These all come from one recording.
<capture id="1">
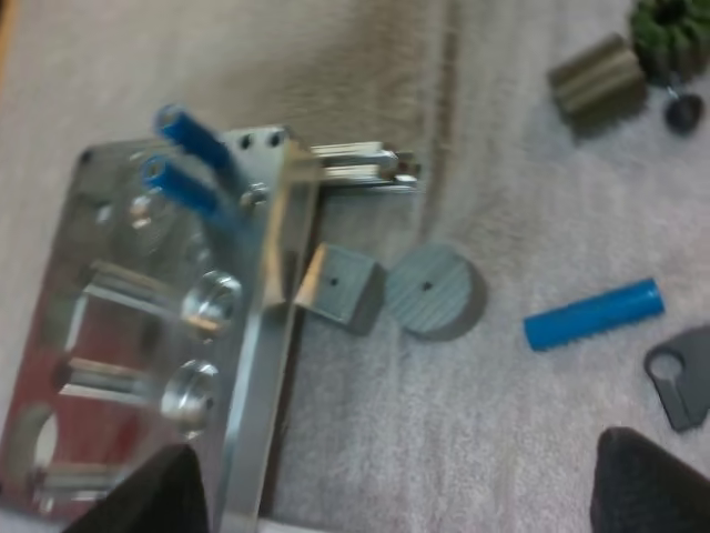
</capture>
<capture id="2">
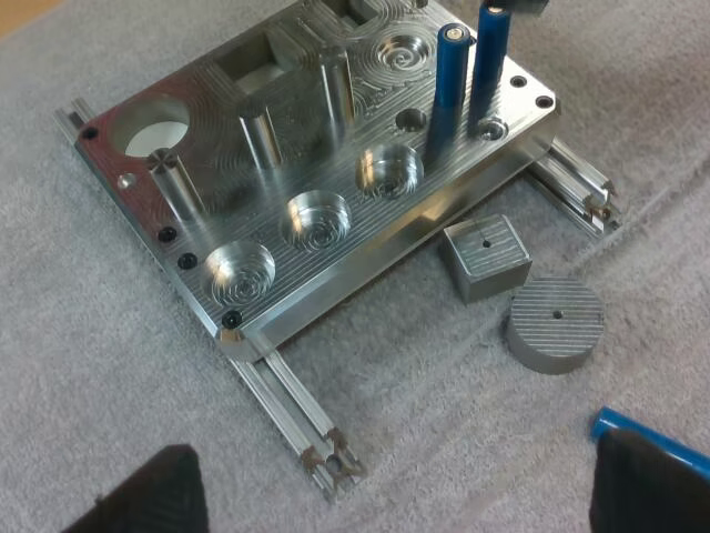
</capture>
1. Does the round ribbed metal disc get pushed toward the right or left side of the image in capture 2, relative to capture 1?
Right.
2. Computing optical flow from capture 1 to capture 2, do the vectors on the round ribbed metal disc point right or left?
Right.
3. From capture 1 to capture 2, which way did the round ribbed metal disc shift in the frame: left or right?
Right.
